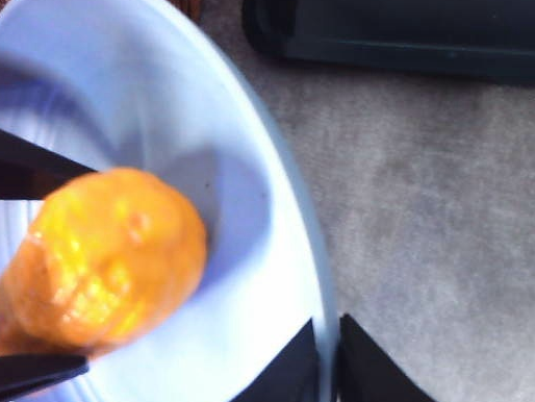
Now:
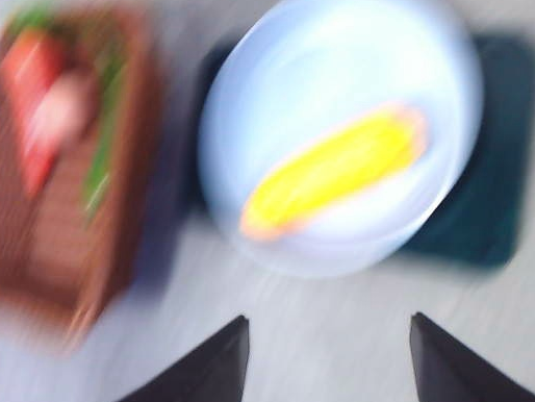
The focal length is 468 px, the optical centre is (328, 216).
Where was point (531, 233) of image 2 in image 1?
out of view
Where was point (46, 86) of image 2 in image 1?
out of view
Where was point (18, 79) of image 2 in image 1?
out of view
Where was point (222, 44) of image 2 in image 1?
out of view
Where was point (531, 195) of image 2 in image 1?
out of view
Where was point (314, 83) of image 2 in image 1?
out of view
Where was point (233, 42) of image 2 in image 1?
out of view
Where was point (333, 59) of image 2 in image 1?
out of view
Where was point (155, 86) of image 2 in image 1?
out of view
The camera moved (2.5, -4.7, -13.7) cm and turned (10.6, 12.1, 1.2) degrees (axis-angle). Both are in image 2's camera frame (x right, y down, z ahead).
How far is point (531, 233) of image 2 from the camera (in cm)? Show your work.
Same point in image 1: out of view, so can't triangulate
Estimated depth ~ 27.8 cm
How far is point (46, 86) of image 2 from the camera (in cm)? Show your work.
Same point in image 1: out of view, so can't triangulate
Estimated depth ~ 41.9 cm
